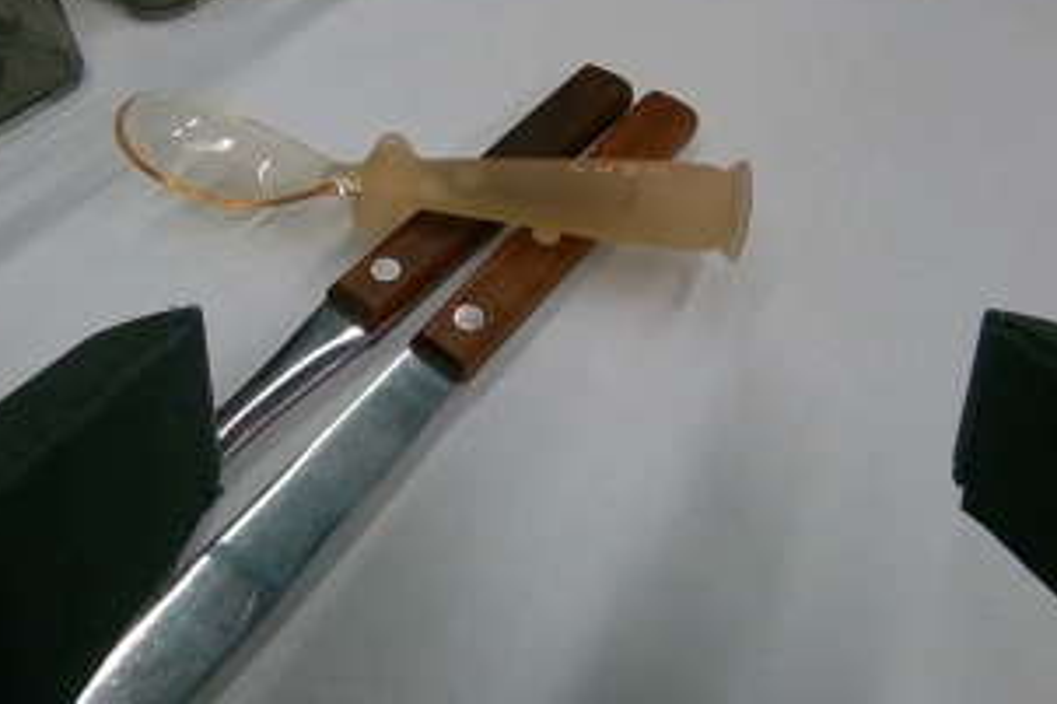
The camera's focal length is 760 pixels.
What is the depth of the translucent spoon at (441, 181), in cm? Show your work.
Actual span ~ 12.4 cm
Opposite edges: (121, 143), (746, 218)
Apparent span = sqrt((746 - 121)**2 + (218 - 143)**2) = 629 px
Distance = focal length * actual span / apparent span = 760 * 12.4 / 629 = 15.0 cm
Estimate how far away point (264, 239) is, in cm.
16.5
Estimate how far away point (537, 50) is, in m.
0.22
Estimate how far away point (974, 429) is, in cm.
8.2
